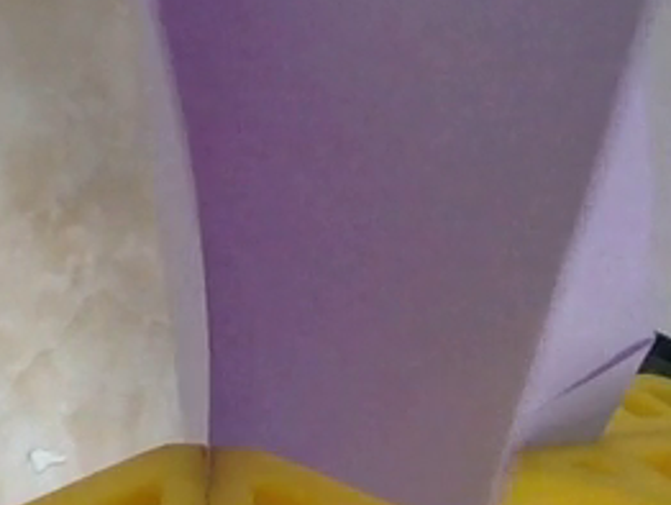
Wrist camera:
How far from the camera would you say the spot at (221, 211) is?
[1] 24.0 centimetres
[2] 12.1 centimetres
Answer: 2
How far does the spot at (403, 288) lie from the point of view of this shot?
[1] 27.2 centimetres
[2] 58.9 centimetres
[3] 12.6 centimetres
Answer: 3
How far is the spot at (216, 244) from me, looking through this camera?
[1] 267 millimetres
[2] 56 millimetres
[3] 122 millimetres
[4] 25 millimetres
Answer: 3
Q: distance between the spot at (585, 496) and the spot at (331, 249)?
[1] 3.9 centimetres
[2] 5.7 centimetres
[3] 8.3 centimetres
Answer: 2
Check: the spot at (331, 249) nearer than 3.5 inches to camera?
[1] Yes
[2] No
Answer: 2
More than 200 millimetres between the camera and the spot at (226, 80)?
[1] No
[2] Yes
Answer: 1
